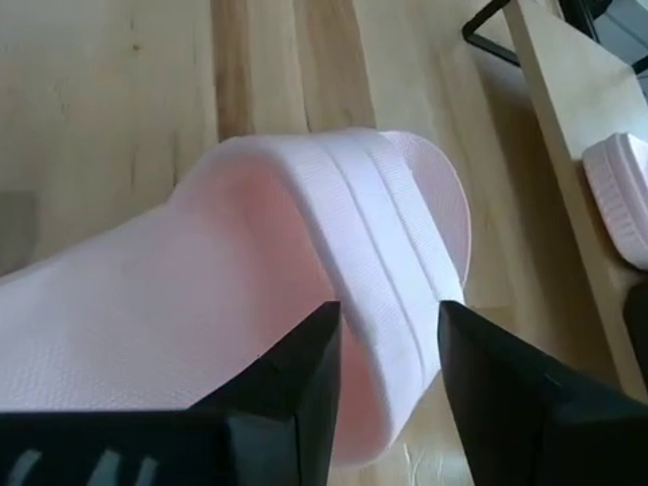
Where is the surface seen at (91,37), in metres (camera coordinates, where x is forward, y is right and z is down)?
(0.166, -0.085, -0.076)

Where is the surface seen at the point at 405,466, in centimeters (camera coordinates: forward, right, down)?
(17.9, 3.4, 9.3)

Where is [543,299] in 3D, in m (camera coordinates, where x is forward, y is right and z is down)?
(0.271, 0.141, 0.036)

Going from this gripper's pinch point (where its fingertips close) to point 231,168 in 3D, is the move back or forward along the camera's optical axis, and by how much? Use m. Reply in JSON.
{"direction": "forward", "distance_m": 0.027}

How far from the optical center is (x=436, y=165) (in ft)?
0.657

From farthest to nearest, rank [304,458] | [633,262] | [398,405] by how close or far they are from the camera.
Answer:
[633,262], [398,405], [304,458]

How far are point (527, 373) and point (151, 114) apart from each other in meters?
0.156

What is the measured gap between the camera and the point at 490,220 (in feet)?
0.871

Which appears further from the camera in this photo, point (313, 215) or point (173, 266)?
point (173, 266)

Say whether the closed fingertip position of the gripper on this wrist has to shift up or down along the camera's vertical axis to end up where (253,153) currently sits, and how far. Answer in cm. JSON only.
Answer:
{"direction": "up", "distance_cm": 4.4}

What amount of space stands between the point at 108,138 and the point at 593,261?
0.807ft

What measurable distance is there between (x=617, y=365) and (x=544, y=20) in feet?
0.780

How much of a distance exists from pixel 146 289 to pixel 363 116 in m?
0.146

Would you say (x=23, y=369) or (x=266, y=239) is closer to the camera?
(x=23, y=369)

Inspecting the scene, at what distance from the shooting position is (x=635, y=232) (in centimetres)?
21.6

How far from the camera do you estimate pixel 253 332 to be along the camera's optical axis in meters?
0.149

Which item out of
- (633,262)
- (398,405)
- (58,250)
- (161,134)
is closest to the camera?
(398,405)

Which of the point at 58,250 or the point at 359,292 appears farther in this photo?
the point at 58,250

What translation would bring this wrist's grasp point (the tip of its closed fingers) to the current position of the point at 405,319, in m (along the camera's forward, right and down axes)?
(0.017, 0.005, 0.003)

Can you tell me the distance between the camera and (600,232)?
23.6 cm

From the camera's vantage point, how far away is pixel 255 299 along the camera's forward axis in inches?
5.88

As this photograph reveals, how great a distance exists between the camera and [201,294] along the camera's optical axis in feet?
0.478

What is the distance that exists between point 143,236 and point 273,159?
53 millimetres

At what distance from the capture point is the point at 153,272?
0.142 meters

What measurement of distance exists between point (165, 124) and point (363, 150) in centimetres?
8.0

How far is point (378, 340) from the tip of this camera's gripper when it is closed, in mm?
11

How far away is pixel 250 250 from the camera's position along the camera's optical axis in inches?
5.85
